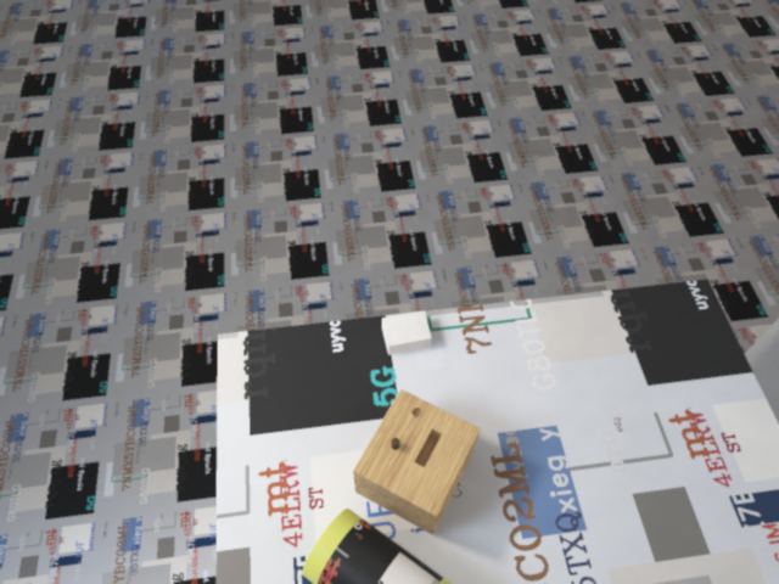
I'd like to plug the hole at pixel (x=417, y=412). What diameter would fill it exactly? ~1 centimetre.
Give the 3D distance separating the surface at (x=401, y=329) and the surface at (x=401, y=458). ~15 centimetres.
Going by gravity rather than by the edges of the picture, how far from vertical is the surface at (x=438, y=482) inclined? ~90 degrees.
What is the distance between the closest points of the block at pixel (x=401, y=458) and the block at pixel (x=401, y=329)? ~7 centimetres.
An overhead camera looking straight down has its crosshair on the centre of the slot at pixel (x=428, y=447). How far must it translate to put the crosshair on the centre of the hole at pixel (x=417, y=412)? ~3 centimetres.
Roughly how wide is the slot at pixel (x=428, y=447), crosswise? ~1 centimetre.
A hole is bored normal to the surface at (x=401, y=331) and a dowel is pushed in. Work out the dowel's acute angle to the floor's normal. ~0 degrees.
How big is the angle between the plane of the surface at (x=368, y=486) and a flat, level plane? ~89 degrees.
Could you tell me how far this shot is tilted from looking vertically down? ~34 degrees.
